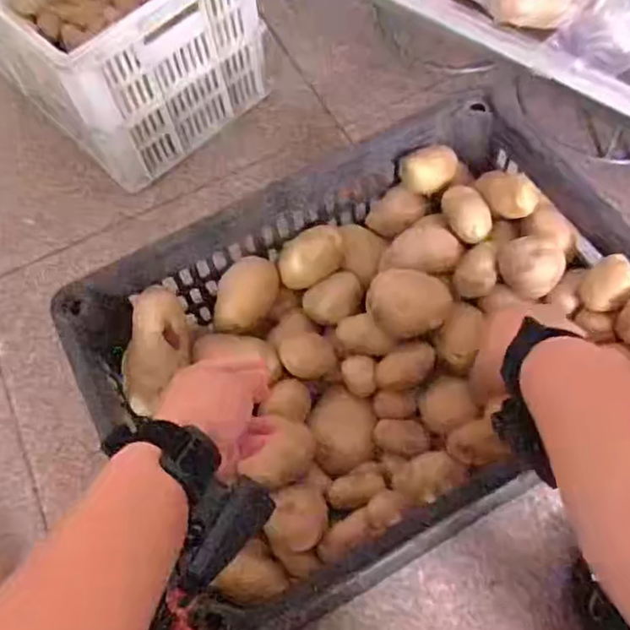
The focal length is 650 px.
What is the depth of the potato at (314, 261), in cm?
67.5
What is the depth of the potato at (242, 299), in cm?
66.3
